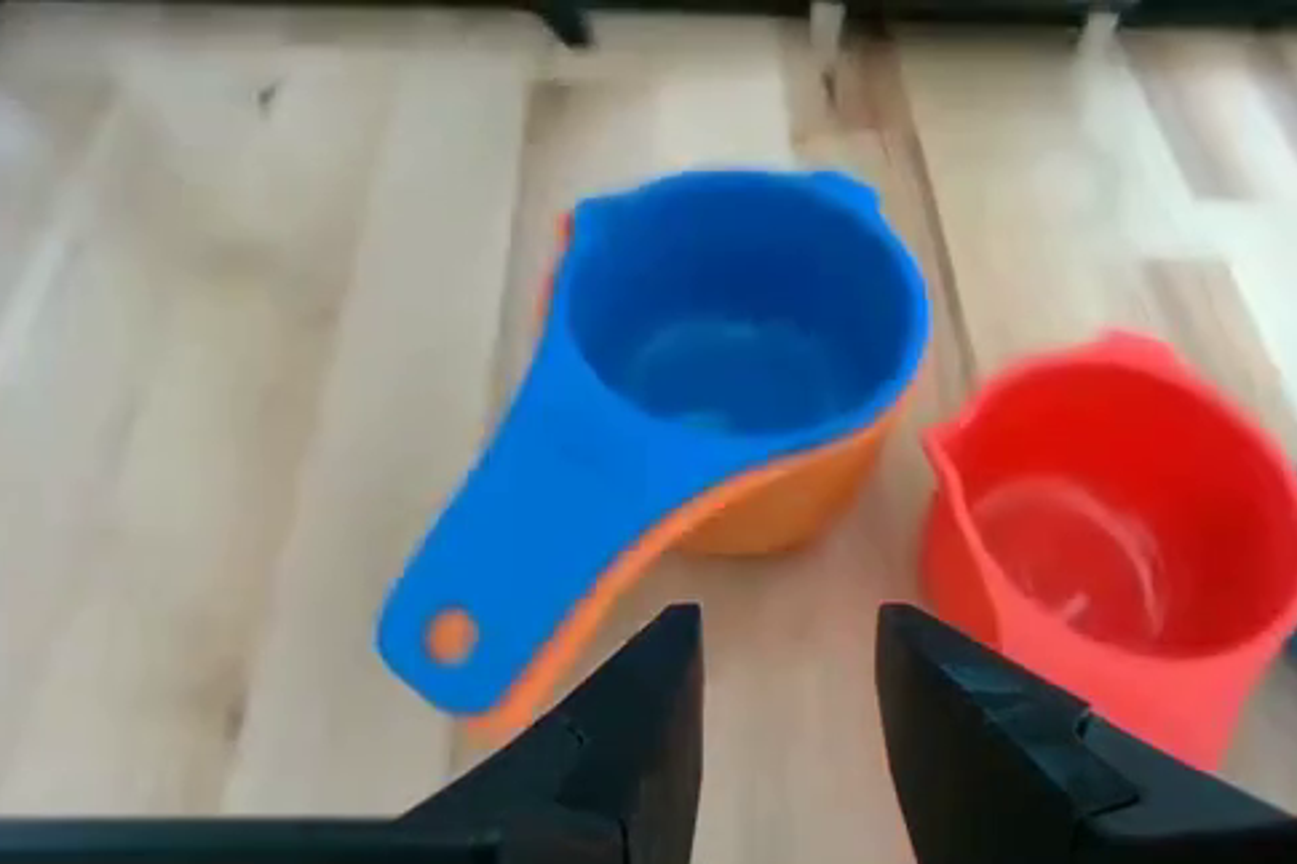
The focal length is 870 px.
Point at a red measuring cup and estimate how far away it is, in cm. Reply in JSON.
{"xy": [1119, 544], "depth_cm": 21.4}
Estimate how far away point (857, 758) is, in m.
0.19
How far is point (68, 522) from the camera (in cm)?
21.0
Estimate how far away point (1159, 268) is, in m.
0.27
